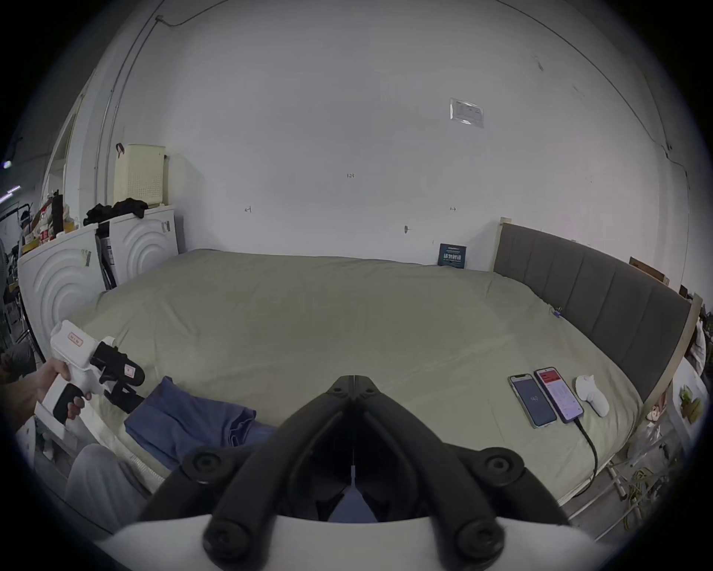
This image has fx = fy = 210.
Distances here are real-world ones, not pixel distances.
Straight-line distance, point 227,305 to point 185,326: 15.0cm.
Straight-line distance, point 299,223 to point 302,381: 102.2cm.
The distance from point 518,306 to point 406,215 is 76.7cm.
Comparing point 302,381 and point 518,306, the smaller distance from the camera belongs to point 302,381.
The z-distance from the camera to point 188,360 is 34.0cm.
The depth gap between point 185,326 and the farther point 227,305 is 12.6cm.
The photo places point 406,215 at a depth of 113.9cm.
The camera is separated from point 299,223 by 118.7cm.
